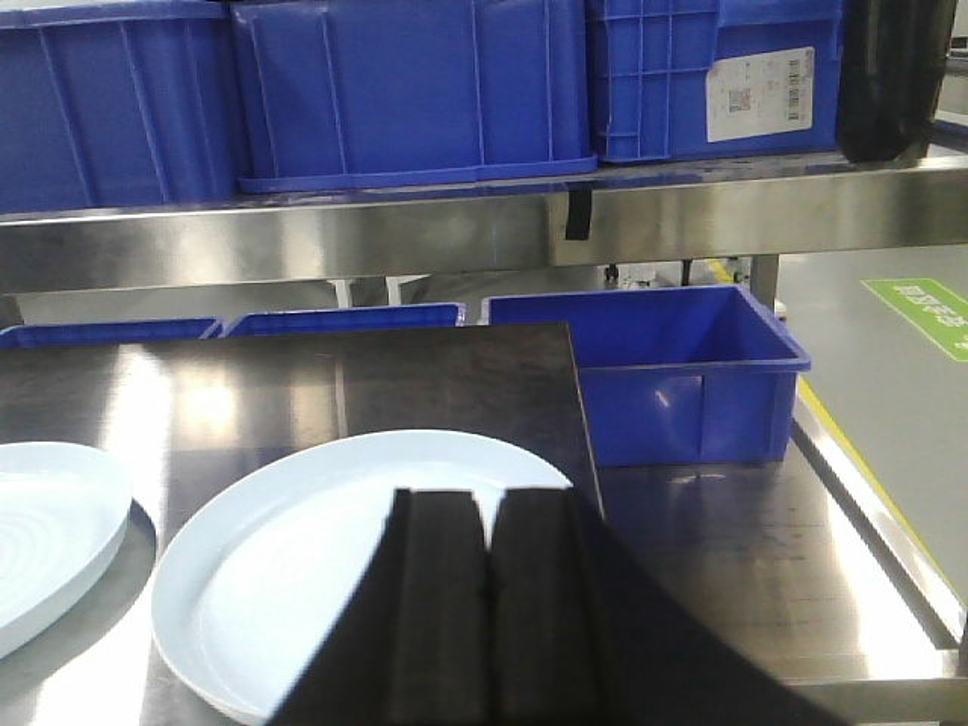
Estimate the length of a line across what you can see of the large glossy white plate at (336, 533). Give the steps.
True span ≈ 18.0 cm
Endpoints: (168, 664), (466, 434)
Apparent span = sqrt((466 - 168)^2 + (664 - 434)^2) = 376 px
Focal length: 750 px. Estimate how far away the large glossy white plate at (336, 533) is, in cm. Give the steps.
Depth = focal length * true span / apparent span = 750 * 18.0 / 376 = 35.9 cm
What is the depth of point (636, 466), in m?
1.175
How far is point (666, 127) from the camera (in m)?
0.727
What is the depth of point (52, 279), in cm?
60.3
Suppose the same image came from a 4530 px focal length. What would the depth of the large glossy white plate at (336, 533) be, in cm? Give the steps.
Depth = focal length * true span / apparent span = 4530 * 18.0 / 376 = 216.9 cm
